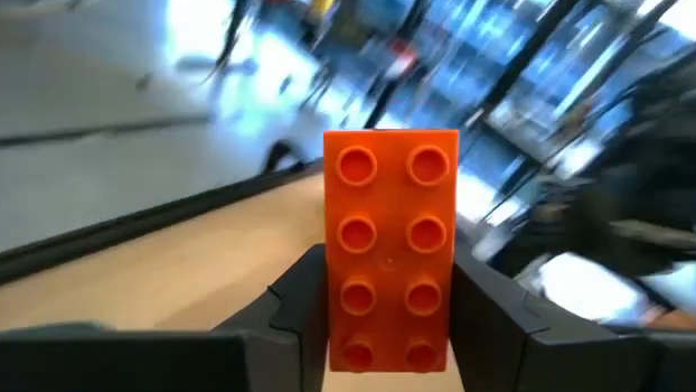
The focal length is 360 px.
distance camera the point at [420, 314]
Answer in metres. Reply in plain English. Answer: Looks like 0.09m.
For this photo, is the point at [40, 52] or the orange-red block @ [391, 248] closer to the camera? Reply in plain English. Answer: The orange-red block @ [391, 248] is the nearer one.
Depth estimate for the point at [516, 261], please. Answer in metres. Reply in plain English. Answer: About 0.64m from the camera.
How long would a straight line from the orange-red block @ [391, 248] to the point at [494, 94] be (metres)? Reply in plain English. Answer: It comes to 1.18m.
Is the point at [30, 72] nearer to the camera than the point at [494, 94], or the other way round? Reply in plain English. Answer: The point at [494, 94] is the nearer one.
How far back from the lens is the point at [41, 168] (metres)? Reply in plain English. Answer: Approximately 1.56m.
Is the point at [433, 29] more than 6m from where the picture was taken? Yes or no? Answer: no
